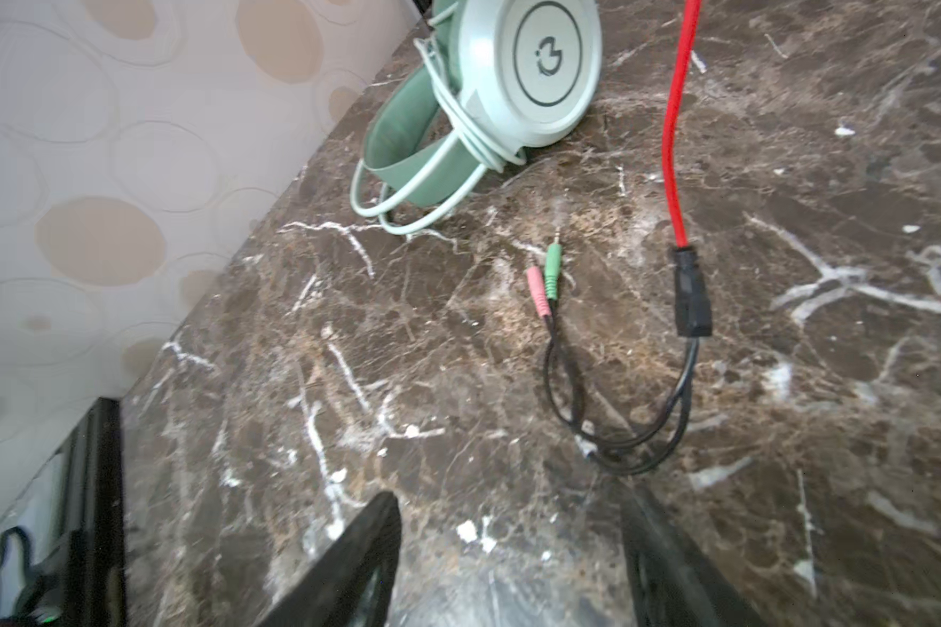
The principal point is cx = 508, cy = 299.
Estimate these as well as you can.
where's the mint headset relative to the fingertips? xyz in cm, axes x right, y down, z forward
(0.0, -18.6, 11.4)
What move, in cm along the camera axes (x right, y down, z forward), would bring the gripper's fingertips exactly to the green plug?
(2.5, -7.3, 11.8)
